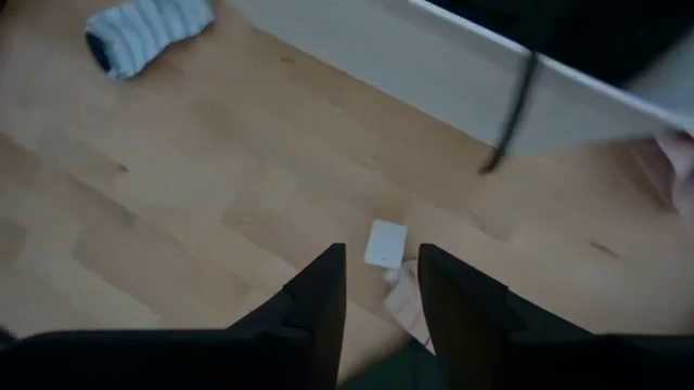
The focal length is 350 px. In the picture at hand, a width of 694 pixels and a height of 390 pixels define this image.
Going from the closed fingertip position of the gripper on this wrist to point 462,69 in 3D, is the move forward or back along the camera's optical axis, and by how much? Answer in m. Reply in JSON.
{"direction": "forward", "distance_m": 0.096}

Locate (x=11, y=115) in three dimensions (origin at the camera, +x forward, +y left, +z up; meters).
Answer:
(0.436, 0.421, 0.103)

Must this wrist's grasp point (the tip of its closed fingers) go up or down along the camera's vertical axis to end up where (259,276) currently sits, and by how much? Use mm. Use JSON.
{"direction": "down", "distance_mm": 70}

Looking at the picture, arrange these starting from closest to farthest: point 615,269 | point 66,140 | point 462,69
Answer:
point 462,69 → point 615,269 → point 66,140

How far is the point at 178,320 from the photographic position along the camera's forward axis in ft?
1.316

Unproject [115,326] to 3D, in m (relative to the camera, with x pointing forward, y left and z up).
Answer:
(0.412, 0.275, -0.153)

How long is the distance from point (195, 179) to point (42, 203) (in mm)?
205

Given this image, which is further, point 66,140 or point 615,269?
point 66,140

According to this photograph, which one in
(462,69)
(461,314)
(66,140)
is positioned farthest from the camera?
(66,140)

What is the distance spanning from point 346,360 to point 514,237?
0.217 metres

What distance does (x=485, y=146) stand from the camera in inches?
14.21

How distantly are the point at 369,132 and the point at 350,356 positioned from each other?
0.789ft

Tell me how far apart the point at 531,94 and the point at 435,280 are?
0.152 metres

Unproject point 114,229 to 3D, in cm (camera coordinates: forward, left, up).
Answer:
(41.5, 27.8, -3.8)

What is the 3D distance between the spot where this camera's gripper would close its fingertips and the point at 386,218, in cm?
26.5

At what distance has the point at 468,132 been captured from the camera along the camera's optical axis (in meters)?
0.352

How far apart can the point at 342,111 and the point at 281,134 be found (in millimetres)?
72

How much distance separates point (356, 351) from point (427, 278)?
0.314 metres

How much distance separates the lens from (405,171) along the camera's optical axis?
371 mm

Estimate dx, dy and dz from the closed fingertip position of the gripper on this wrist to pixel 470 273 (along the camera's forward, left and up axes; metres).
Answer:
(-0.028, -0.018, 0.001)

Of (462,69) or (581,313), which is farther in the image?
(581,313)

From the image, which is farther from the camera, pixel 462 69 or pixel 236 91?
pixel 236 91

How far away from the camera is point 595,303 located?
343 mm

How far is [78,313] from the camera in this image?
41.9cm

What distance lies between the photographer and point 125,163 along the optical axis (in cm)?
41.4

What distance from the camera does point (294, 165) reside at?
387 millimetres

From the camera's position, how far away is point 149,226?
40.8 centimetres
